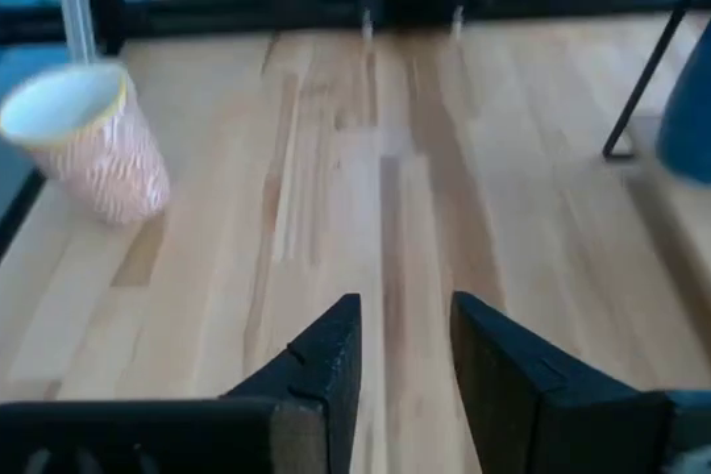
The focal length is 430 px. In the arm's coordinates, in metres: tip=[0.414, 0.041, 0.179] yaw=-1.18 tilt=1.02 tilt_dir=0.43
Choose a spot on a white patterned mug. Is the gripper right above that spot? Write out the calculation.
White patterned mug: pixel (83, 137)
Spot straight below the gripper: (403, 457)
Error right in the image: about -0.205 m
Error up in the image: about 0.172 m
Image right, in the arm's axes = (cos(yaw), sin(yaw)) = (cos(-1.18), sin(-1.18)) = (0.381, -0.925)
Image up, in the arm's axes = (-sin(yaw), cos(yaw)) = (0.925, 0.381)
Move = error right * image right + error up * image up = -0.205 * (0.381, -0.925) + 0.172 * (0.925, 0.381) = (0.081, 0.255) m
New position = tip + move = (0.414, 0.041) + (0.081, 0.255) = (0.495, 0.296) m
Length of the move = sqrt(0.081^2 + 0.255^2) = 0.268 m
Lined up (within 0.02 m)? 0.268 >= 0.02, so no
